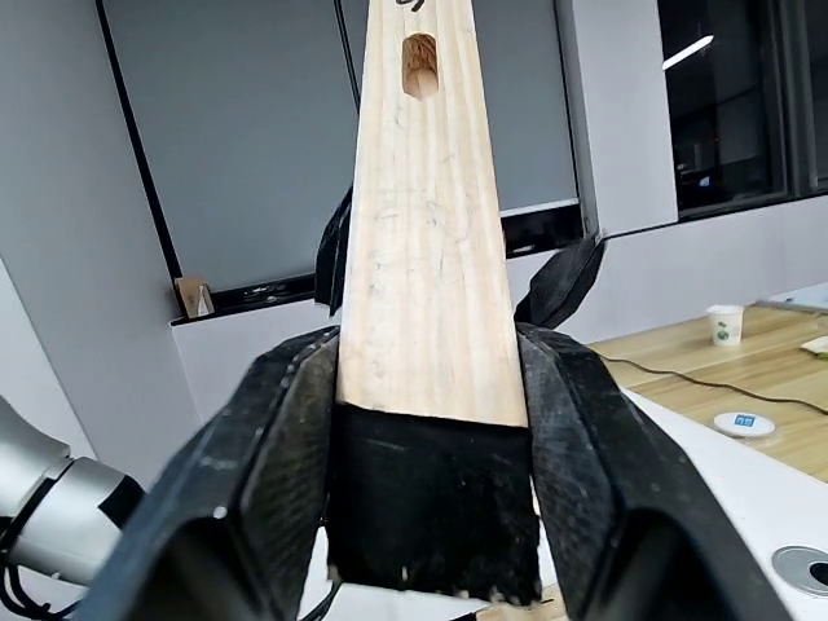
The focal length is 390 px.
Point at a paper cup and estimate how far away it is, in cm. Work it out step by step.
Pixel: (726, 317)
Edges: (725, 305), (725, 346)
Apparent span = 346 - 305 = 41 px
Physical span: about 9.5 cm
Distance = focal length * physical span / apparent span = 390 * 9.5 / 41 = 90.4 cm
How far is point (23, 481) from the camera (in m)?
0.234
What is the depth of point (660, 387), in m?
0.797
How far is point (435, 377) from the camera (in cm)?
8.4
